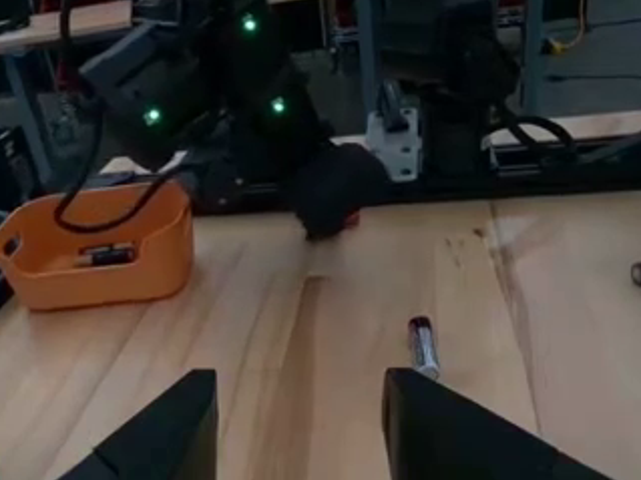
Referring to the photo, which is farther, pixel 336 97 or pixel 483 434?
pixel 336 97

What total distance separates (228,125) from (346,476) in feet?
0.82

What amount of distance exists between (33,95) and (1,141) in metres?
0.96

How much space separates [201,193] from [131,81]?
95mm

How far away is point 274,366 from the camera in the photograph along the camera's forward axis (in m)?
0.40

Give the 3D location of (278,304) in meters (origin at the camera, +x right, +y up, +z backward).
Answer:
(-0.031, -0.046, -0.458)

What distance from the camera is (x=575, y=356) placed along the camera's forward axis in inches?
14.98

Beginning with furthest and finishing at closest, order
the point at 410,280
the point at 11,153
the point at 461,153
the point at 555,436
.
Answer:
the point at 11,153 > the point at 461,153 > the point at 410,280 > the point at 555,436

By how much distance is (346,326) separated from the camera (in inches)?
16.84

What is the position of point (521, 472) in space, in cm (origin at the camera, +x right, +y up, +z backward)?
(2.1, -2.5, -7.1)

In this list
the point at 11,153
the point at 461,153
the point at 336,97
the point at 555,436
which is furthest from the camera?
the point at 336,97

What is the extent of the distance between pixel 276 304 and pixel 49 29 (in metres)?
2.74

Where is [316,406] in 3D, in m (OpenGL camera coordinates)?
(-0.003, -0.094, -0.363)

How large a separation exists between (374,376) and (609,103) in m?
2.96

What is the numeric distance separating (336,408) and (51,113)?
3.46m

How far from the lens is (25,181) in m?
2.30

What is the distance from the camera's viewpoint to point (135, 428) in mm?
76

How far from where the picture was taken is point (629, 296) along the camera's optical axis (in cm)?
42.6

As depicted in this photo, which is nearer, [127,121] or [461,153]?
[127,121]

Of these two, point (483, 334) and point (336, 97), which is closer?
point (483, 334)

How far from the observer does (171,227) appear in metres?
0.47

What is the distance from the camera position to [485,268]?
0.47 metres

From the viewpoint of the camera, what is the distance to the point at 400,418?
94 millimetres
